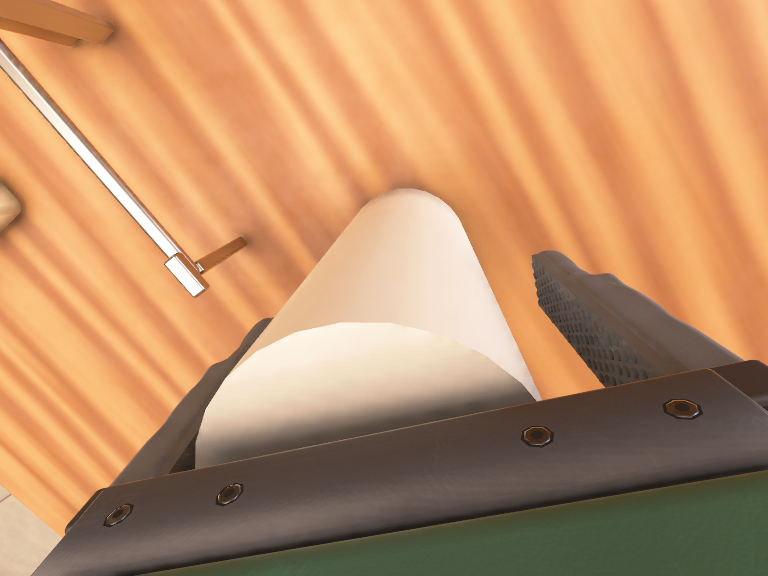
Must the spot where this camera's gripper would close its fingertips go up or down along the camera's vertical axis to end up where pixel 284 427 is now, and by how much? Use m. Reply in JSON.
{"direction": "down", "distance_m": 0.020}

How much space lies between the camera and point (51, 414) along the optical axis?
0.38 m

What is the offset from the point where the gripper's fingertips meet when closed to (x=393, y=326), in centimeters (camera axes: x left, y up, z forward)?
(0.8, 0.3, -10.3)

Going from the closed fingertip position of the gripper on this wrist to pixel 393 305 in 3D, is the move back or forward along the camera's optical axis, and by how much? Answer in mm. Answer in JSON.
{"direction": "back", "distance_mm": 95}

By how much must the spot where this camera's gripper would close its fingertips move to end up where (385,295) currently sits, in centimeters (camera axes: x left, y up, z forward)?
(0.9, 0.8, -8.9)

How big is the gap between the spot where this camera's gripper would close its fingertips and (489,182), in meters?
0.14

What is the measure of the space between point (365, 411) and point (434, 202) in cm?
18.7

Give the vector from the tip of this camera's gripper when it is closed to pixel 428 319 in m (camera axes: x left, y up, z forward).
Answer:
(0.001, 0.004, -0.098)

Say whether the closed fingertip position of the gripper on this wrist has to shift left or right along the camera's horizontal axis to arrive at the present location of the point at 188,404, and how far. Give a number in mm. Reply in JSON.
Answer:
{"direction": "left", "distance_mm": 69}

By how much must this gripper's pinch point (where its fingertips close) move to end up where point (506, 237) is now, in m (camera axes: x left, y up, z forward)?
(-0.075, 0.045, 0.109)

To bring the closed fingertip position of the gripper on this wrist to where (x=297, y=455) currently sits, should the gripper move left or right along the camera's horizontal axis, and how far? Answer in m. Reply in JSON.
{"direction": "left", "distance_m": 0.025}

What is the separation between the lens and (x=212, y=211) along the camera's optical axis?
30.5cm

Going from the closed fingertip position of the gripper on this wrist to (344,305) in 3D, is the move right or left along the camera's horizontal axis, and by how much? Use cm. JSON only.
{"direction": "left", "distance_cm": 1.8}

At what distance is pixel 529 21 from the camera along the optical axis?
0.25m

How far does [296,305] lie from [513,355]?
5.4cm

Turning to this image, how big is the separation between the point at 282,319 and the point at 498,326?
5.4 centimetres

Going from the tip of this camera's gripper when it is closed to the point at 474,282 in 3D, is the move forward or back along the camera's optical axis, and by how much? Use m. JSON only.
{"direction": "back", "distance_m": 0.051}

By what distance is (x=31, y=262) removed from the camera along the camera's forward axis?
1.084 feet

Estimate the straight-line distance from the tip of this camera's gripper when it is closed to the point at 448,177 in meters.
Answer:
0.13

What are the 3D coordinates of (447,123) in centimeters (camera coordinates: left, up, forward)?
(-4.1, 10.5, 27.3)
